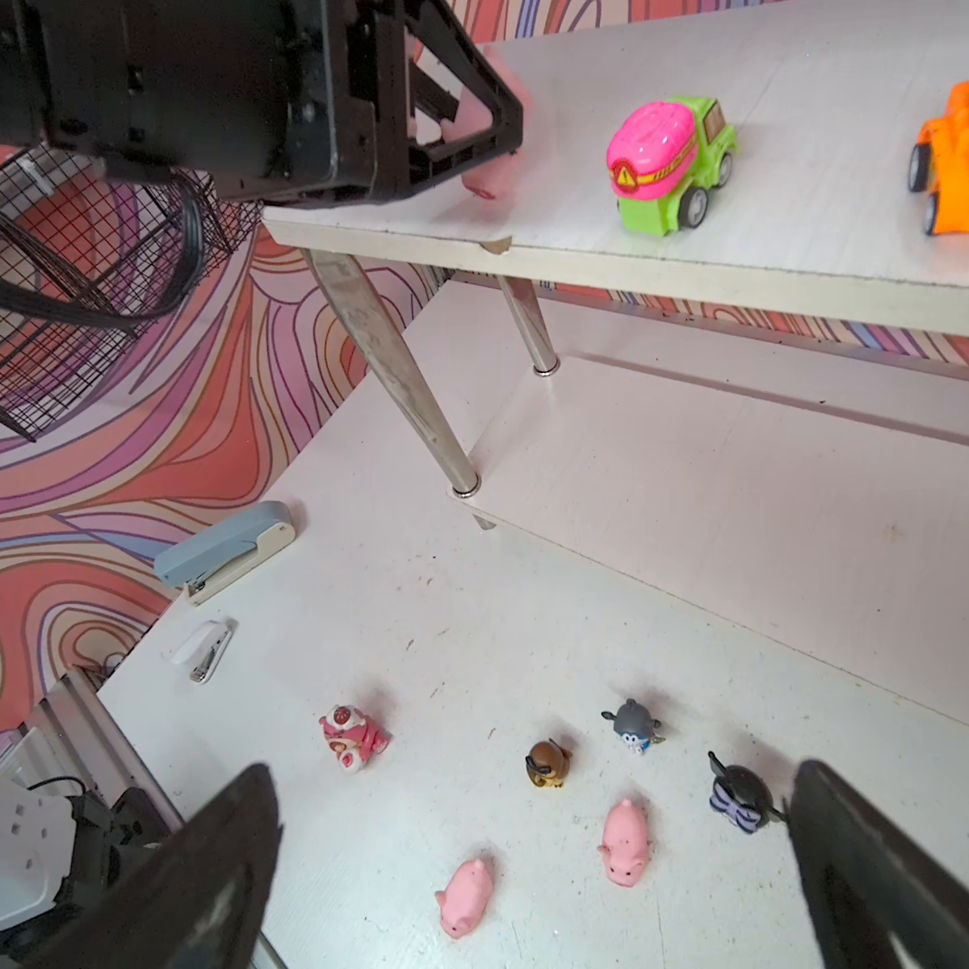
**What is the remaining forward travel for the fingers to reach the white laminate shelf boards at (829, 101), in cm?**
I'd say 20.9 centimetres.

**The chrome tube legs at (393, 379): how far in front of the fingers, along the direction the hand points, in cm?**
35.5 centimetres.

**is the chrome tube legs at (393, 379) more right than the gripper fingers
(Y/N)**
N

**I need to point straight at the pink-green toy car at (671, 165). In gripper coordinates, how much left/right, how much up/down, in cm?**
Go 4.6 centimetres right and 9.6 centimetres up.

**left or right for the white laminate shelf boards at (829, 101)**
Right, that's it.

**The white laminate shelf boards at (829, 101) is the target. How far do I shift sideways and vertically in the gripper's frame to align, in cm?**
You'd move 12.4 centimetres right and 12.0 centimetres up.

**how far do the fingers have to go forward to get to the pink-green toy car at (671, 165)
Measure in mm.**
Estimated 147 millimetres.

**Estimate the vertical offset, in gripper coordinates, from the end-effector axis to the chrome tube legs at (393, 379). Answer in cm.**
It's 3.5 centimetres down.

